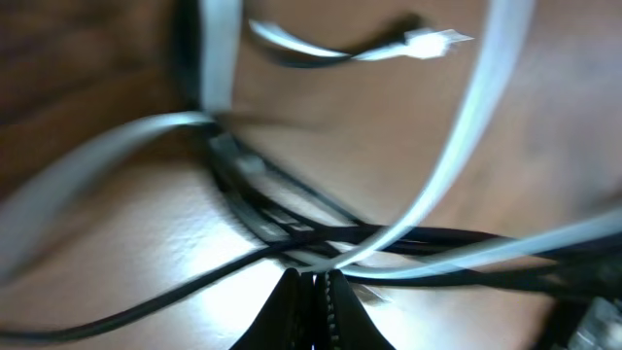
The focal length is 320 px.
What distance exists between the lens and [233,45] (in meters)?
0.140

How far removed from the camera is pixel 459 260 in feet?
0.773

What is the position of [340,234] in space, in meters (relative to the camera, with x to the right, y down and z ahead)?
(0.016, 0.034, 0.183)

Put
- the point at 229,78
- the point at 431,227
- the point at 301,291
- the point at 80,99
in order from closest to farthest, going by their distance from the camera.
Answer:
1. the point at 301,291
2. the point at 80,99
3. the point at 229,78
4. the point at 431,227

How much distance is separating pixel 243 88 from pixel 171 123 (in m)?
0.035

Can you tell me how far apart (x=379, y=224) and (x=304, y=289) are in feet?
0.396

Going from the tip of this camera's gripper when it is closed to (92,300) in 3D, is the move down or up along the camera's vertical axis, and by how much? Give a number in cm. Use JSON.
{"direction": "down", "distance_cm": 1.9}

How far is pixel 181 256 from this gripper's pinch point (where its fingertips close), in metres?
0.078

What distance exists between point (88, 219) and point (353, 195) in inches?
5.01

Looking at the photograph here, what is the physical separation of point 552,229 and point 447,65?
0.206 metres

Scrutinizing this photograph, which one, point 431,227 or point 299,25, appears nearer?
point 299,25

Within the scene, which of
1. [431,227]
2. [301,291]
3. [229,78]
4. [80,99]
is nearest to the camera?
[301,291]

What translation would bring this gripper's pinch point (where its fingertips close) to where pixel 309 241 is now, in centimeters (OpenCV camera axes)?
(-0.1, 0.3, 7.9)

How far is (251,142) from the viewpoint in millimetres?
151

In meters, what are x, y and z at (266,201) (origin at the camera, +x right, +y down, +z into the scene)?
(-0.023, 0.013, 0.159)

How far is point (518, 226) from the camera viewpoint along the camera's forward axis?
0.266 metres

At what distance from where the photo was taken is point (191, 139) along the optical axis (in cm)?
13.8

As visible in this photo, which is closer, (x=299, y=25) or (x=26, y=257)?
(x=26, y=257)

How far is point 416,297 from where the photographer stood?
8.73 inches

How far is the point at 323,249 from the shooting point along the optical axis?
17.8 centimetres

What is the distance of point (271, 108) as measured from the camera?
6.01 inches

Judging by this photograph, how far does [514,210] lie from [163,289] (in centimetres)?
26.3

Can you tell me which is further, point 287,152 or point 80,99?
point 287,152

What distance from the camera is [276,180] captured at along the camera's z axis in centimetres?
16.0

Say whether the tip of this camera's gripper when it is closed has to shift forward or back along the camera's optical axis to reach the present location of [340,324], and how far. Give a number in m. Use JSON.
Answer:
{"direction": "back", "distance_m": 0.033}

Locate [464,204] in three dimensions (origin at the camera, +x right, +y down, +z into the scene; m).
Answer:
(0.110, 0.021, 0.229)

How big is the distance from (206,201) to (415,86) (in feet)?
0.449
